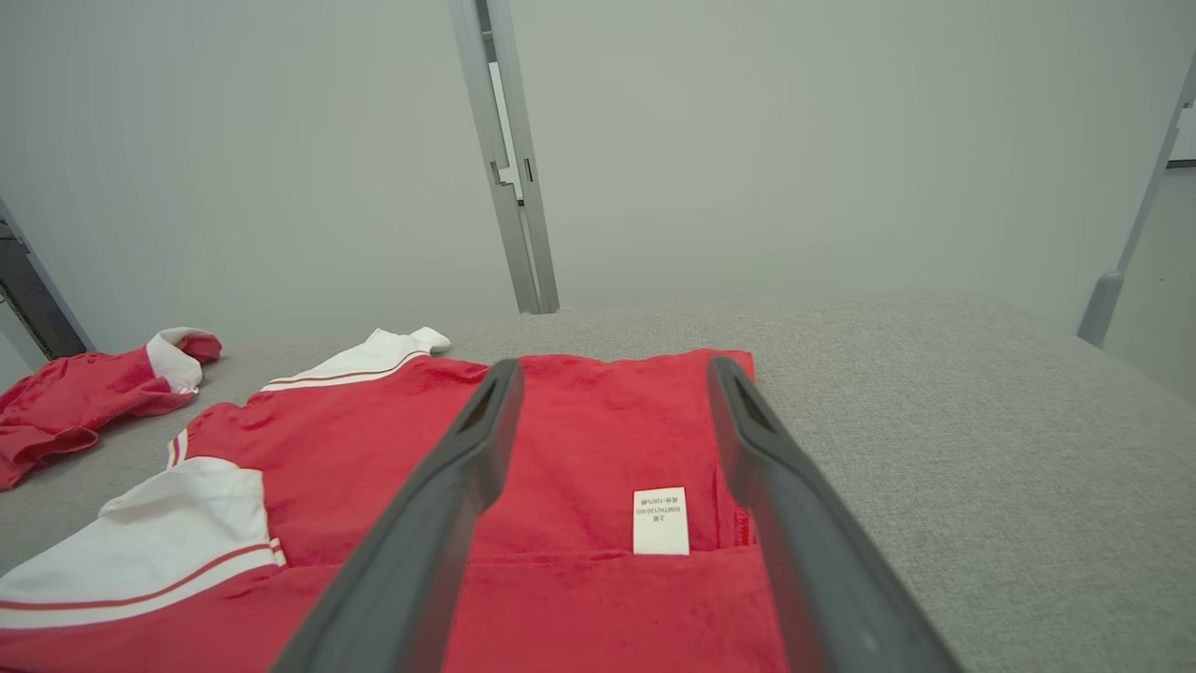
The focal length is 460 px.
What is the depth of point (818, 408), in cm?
31.0
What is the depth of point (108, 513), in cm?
26.3
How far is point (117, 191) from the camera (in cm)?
79.1
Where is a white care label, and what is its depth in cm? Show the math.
Location: (662, 520)
Edge pixels: (661, 488), (661, 553)
Size in the image = 553 − 488 = 65 px
Actual size ≈ 3.0 cm
Distance from the camera = focal length × actual size / size in the image = 460 × 3.0 / 65 = 21.2 cm
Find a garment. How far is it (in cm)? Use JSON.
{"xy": [93, 386], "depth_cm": 39.7}
